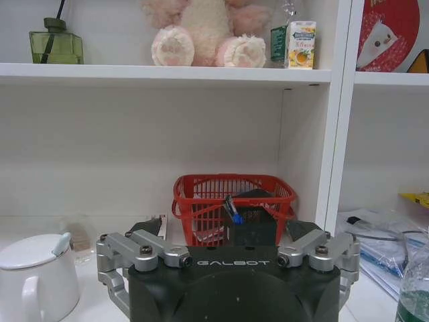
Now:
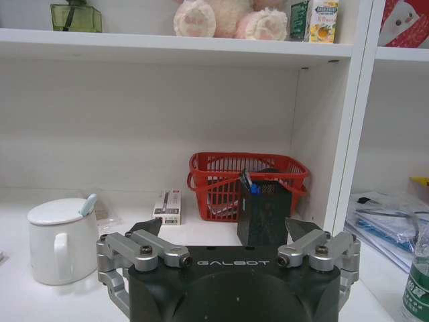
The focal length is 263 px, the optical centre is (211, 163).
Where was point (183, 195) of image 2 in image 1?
[169, 220]
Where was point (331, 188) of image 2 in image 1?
[317, 213]
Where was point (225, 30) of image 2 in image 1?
[205, 56]
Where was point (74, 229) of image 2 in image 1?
[46, 271]
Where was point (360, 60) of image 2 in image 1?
[340, 85]
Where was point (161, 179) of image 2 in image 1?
[147, 203]
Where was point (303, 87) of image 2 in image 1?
[288, 108]
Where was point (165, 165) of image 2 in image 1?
[151, 189]
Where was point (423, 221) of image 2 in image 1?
[412, 242]
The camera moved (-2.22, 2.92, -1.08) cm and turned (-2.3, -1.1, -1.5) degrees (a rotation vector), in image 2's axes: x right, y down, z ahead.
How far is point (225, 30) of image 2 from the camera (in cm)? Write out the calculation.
In image 1: (205, 56)
Lens distortion: small
Without the rotation = (205, 56) rotated by (2.3, 1.1, 1.5) degrees = (213, 43)
Shift in y = 43 - 30 = 13 px
Pixels from centre = 43 - 163 = -120 px
Depth = (focal length * move down - pixels from centre * move ahead) / shift = (263 * 2.92 - (-120) * (-1.08)) / 13 = (767.96 - 129.6) / 13 = 638.36 / 13 = 49.1 cm
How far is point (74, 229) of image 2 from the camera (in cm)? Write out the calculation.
In image 1: (46, 271)
Lens distortion: small
Without the rotation = (46, 271) rotated by (2.3, 1.1, 1.5) degrees = (53, 254)
Shift in y = 254 - 229 = 25 px
Pixels from centre = 254 - 163 = 91 px
Depth = (focal length * move down - pixels from centre * move ahead) / shift = (263 * 2.92 - 91 * (-1.08)) / 25 = (767.96 - (-98.28)) / 25 = 866.24 / 25 = 34.6 cm
